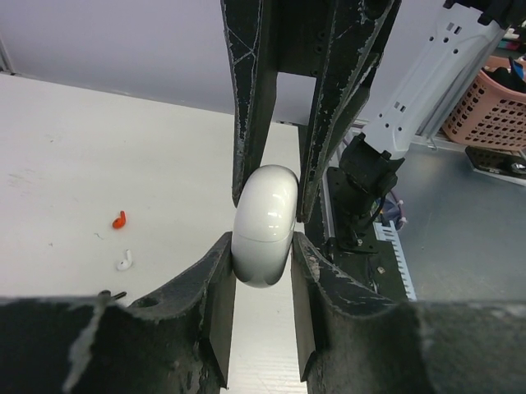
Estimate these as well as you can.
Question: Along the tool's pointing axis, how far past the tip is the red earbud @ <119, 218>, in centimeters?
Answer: About 19.6 centimeters along the axis.

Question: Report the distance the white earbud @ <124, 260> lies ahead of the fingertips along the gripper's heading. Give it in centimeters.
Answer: 12.9 centimeters ahead.

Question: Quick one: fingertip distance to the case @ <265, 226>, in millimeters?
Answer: Around 42 millimeters, I'd say.

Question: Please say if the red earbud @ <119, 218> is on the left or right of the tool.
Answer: Left.

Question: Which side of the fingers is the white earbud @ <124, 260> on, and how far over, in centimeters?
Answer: Estimate: 19.0 centimeters left.

